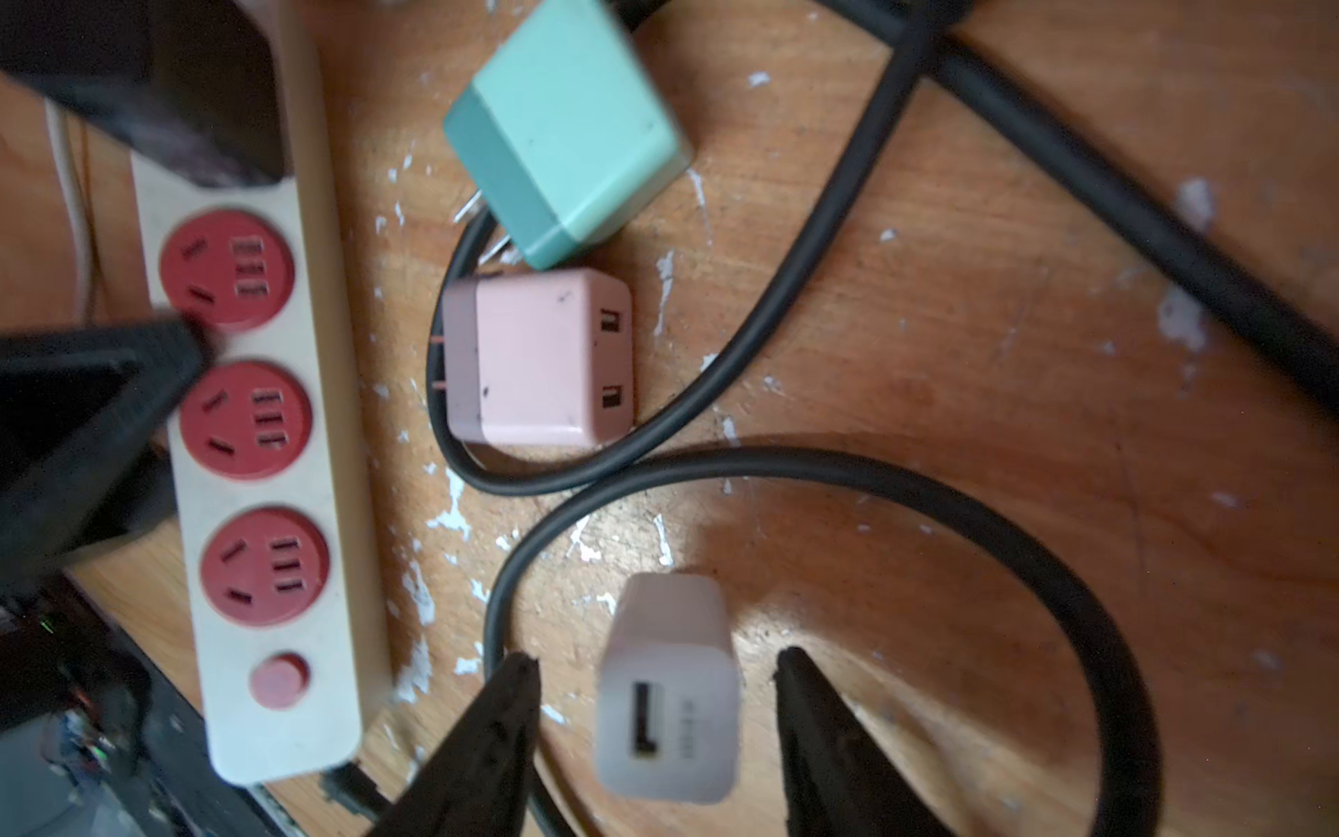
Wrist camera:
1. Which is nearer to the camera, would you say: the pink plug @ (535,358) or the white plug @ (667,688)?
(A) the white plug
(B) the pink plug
A
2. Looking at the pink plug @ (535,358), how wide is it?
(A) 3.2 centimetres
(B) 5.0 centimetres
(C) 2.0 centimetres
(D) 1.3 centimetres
B
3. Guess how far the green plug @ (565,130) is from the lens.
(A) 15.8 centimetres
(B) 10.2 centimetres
B
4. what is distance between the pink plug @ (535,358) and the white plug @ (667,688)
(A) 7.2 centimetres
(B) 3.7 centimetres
A
